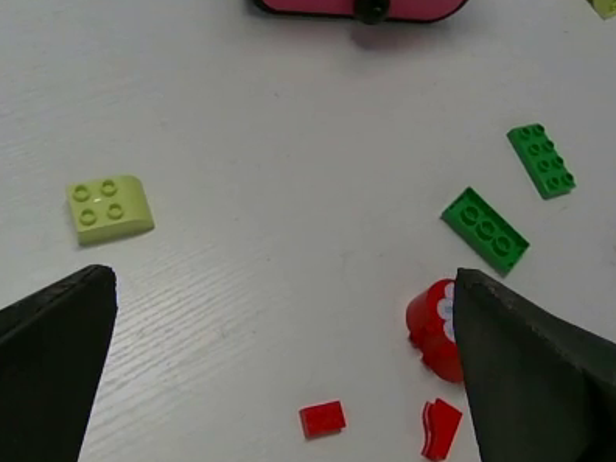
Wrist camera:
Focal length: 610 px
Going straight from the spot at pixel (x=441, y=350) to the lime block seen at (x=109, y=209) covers twenty-two centimetres.
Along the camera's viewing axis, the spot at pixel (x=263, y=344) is thirty-eight centimetres out.
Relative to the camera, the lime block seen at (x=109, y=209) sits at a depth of thirty-six centimetres.
